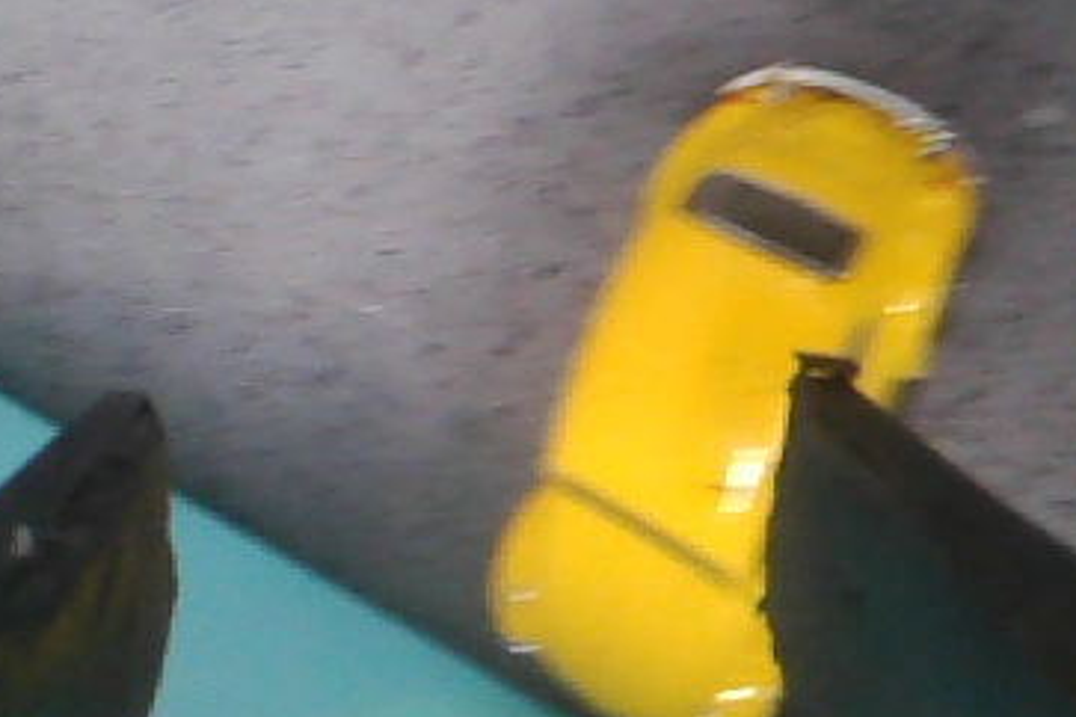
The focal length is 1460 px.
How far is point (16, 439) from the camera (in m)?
0.287
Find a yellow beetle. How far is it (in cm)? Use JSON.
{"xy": [804, 220], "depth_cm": 20.7}
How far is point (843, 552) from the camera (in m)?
0.097
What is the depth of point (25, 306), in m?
0.313
